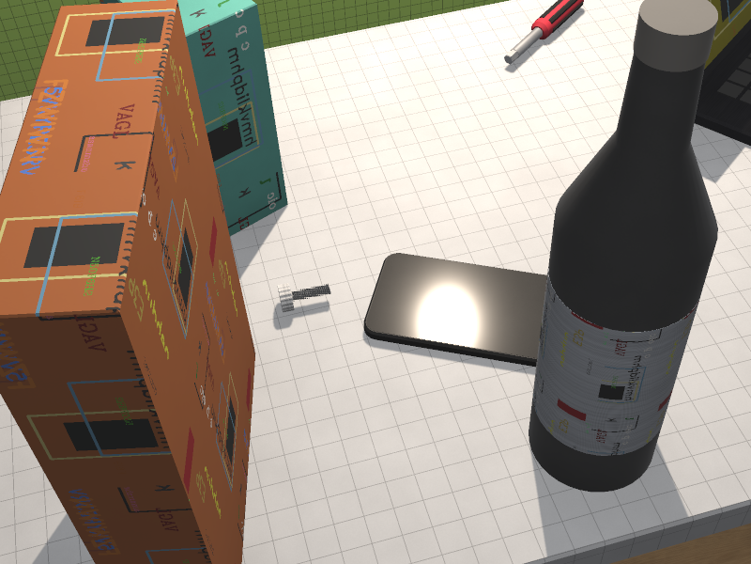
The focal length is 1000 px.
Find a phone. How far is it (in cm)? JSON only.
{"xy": [458, 308], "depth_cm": 67.9}
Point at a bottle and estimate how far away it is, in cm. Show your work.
Pixel: (627, 266)
Endpoints: (552, 233), (711, 253)
Size in pixels = sqrt((711 - 552)**2 + (253 - 233)**2) = 160 px
True size ~ 7.3 cm
Distance from the camera = focal length * true size / size in pixels = 1000 * 7.3 / 160 = 45.6 cm
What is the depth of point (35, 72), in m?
1.113
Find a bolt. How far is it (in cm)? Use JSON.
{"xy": [298, 294], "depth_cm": 68.9}
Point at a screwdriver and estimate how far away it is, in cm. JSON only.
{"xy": [545, 25], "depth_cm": 87.7}
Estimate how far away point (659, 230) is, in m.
0.442
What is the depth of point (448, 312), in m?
0.677
